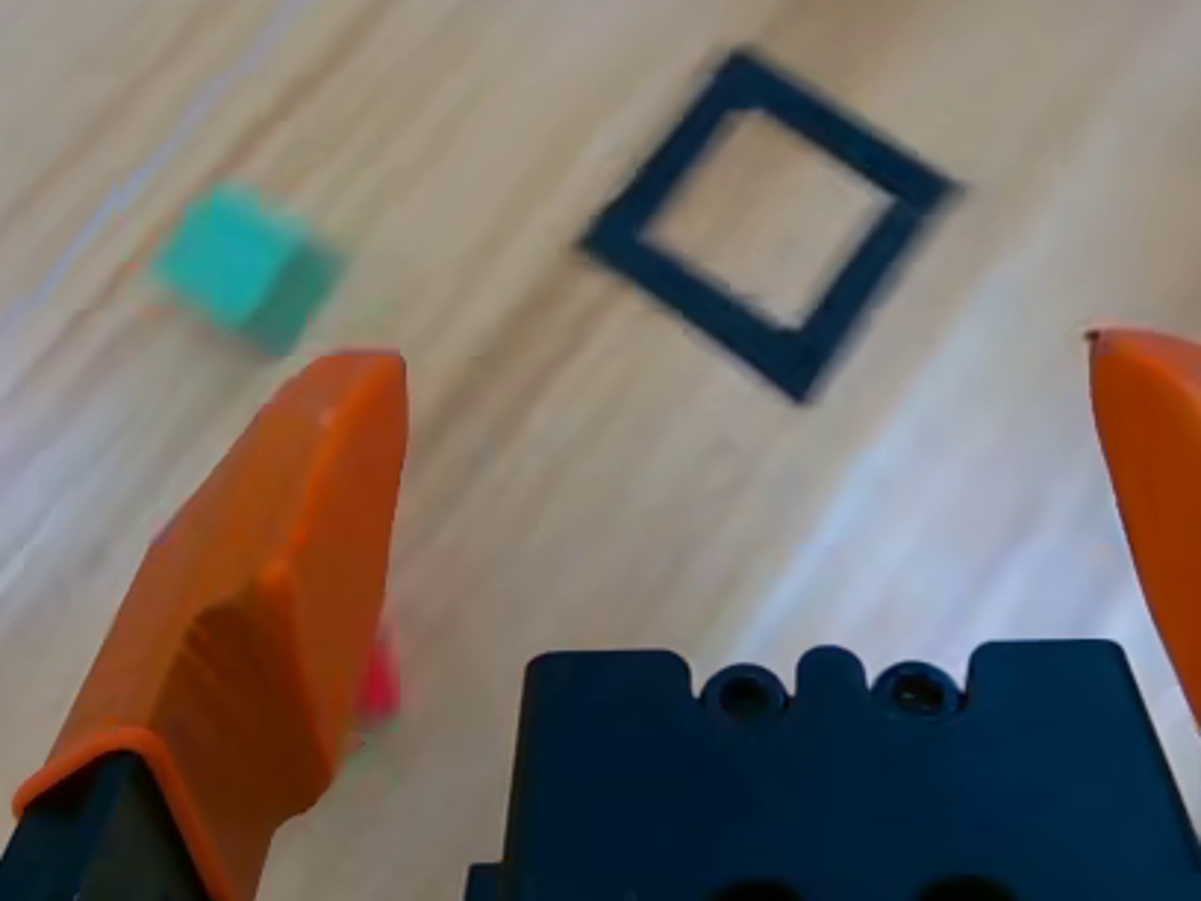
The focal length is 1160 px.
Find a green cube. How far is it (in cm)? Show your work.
Position in the image: (242, 263)
Opposite edges: (182, 225), (316, 311)
Span in pixels = sqrt((316 - 182)**2 + (311 - 225)**2) = 159 px
Real span ~ 5.3 cm
Distance = focal length * real span / span in pixels = 1160 * 5.3 / 159 = 38.7 cm
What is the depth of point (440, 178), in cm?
43.4
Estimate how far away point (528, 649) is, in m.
0.385
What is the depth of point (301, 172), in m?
0.438
